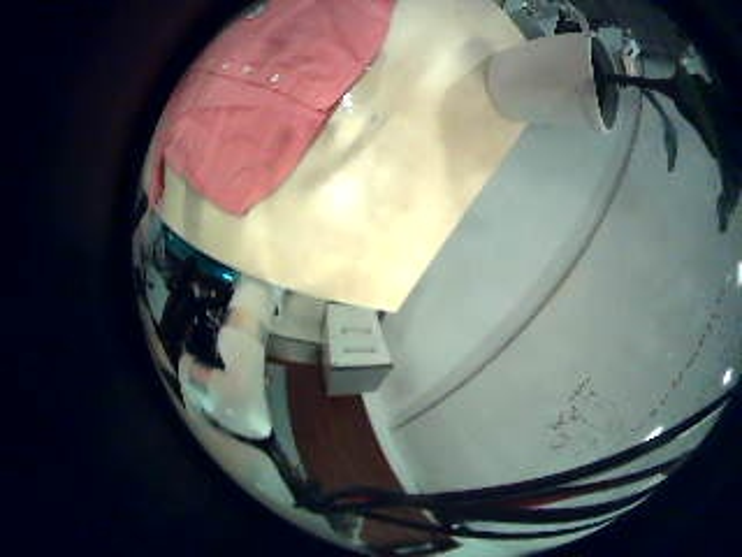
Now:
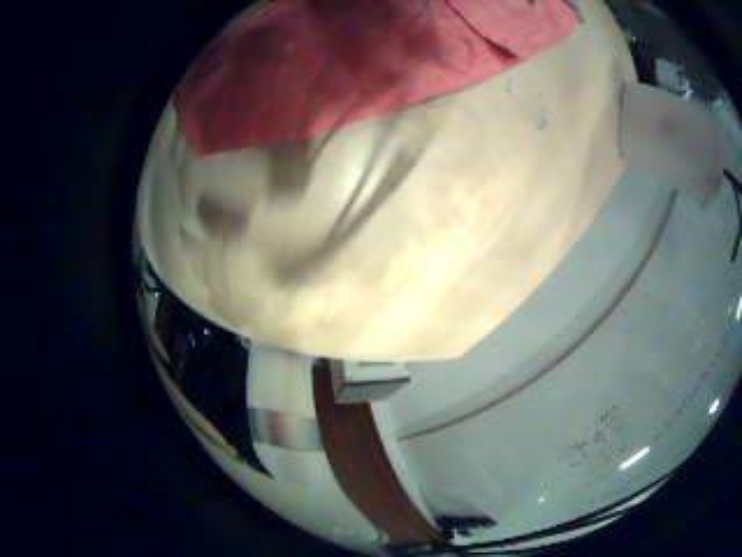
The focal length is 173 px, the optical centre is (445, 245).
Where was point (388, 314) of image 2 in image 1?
[311, 246]
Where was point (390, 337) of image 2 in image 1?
[319, 270]
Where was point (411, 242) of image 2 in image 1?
[312, 197]
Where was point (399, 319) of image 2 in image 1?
[320, 252]
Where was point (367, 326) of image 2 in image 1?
[301, 256]
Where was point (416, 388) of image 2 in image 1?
[401, 375]
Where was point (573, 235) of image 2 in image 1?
[464, 192]
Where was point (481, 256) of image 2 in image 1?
[359, 205]
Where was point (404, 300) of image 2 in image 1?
[318, 236]
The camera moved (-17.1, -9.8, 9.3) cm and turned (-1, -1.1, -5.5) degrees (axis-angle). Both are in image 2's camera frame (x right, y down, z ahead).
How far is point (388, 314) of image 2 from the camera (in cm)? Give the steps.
In image 1: (311, 246)
Lens distortion: too large to triangulate
Depth by eye ≈ 17.3 cm
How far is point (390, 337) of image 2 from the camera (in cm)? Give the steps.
In image 1: (319, 270)
Lens distortion: too large to triangulate
Depth by eye ≈ 19.9 cm
